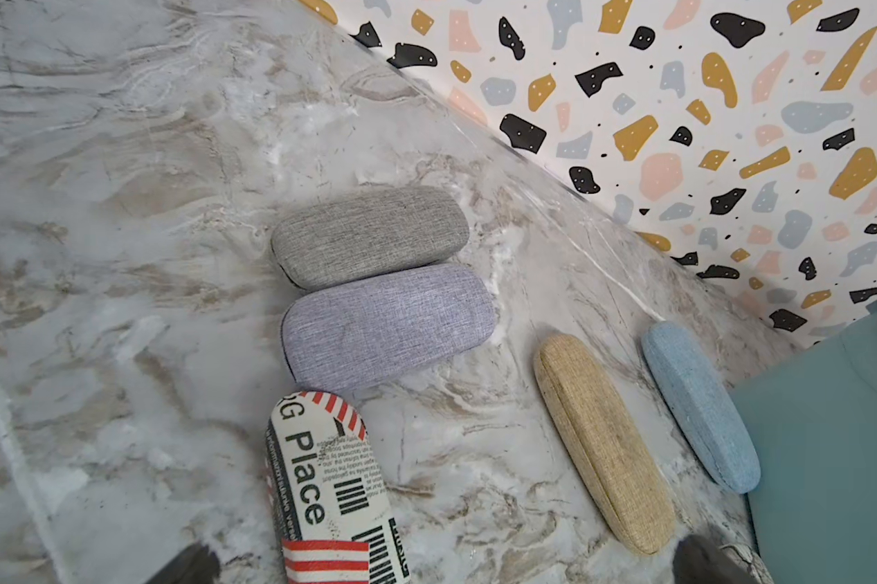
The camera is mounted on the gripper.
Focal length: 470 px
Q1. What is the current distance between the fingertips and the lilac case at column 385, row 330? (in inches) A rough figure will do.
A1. 8 inches.

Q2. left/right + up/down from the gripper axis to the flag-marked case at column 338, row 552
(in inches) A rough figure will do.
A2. 2 inches left / 4 inches down.

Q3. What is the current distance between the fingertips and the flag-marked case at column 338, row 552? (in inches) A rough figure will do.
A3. 6 inches.

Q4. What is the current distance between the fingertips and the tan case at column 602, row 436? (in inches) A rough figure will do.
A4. 11 inches.

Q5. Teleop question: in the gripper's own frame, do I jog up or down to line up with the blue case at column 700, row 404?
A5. Down.

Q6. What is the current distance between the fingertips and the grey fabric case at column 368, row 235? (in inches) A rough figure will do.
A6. 9 inches.

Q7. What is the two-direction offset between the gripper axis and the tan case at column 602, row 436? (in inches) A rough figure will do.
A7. 5 inches right / 6 inches down.

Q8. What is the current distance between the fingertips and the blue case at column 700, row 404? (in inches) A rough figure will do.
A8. 16 inches.

